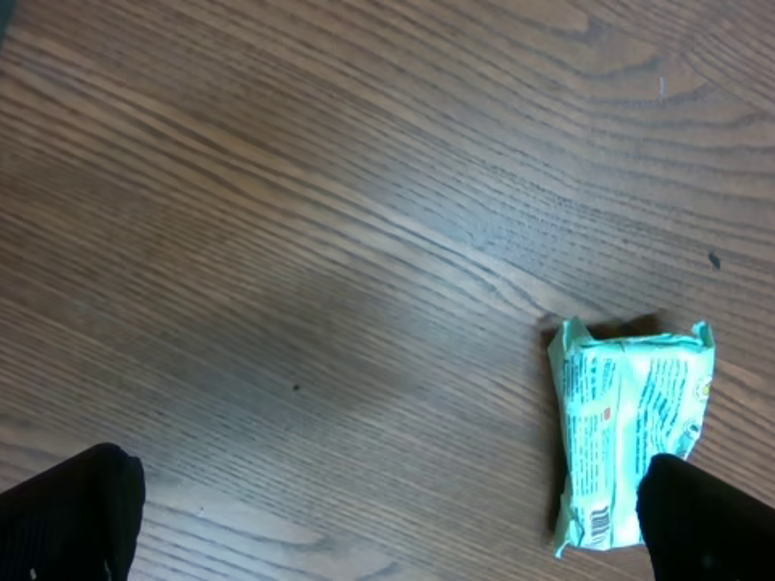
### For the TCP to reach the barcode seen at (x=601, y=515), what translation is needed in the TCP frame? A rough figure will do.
right by 4 inches, down by 5 inches, forward by 4 inches

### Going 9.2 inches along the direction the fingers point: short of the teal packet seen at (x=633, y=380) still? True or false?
false

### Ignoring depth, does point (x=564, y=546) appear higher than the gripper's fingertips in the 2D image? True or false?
false

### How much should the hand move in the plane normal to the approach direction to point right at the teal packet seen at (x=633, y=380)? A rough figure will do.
right by 4 inches, down by 3 inches

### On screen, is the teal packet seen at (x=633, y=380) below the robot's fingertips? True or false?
false

